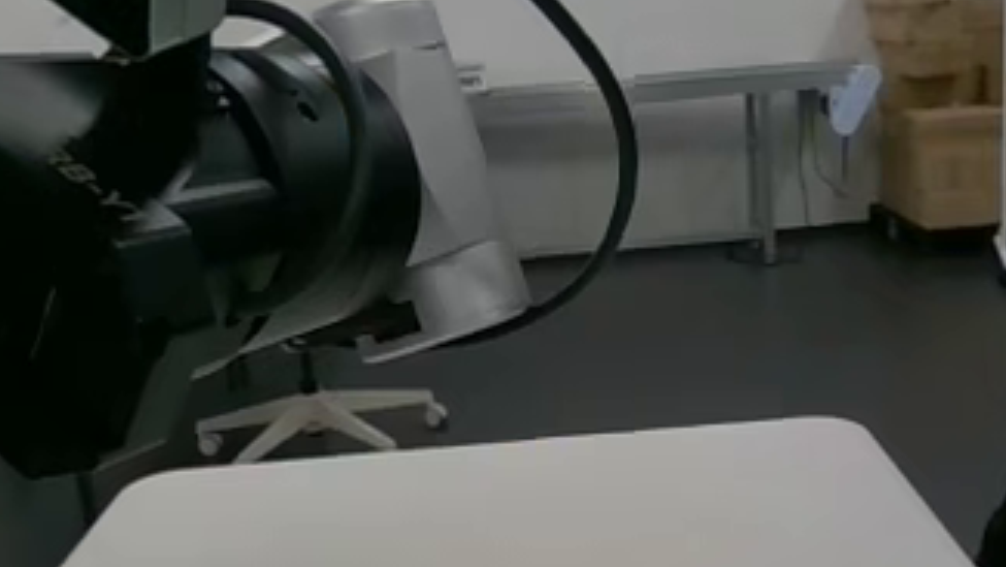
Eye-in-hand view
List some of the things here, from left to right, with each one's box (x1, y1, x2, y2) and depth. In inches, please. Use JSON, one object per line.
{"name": "white chair base", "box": [198, 390, 449, 465], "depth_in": 135.2}
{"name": "grey metal table", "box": [470, 62, 854, 266], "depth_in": 196.0}
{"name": "brown cardboard box", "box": [867, 0, 969, 53], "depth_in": 194.3}
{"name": "brown cardboard box", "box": [879, 68, 978, 112], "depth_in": 196.3}
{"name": "brown cardboard box", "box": [882, 108, 1000, 229], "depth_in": 191.1}

